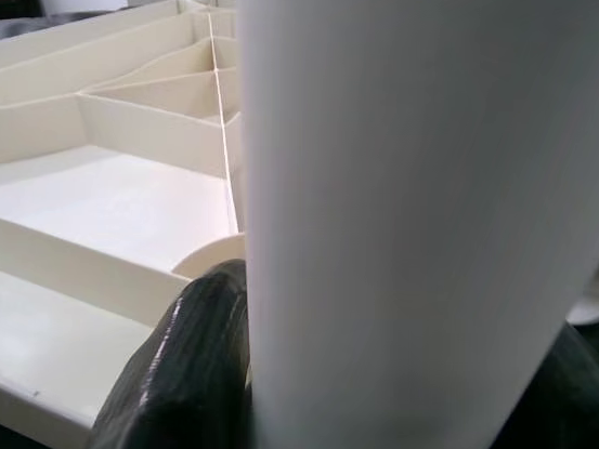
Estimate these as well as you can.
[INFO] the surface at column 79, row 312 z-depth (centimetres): 16
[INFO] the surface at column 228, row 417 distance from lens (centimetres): 6
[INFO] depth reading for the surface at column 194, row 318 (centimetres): 7
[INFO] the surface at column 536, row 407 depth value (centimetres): 6
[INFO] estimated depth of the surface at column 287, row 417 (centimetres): 6
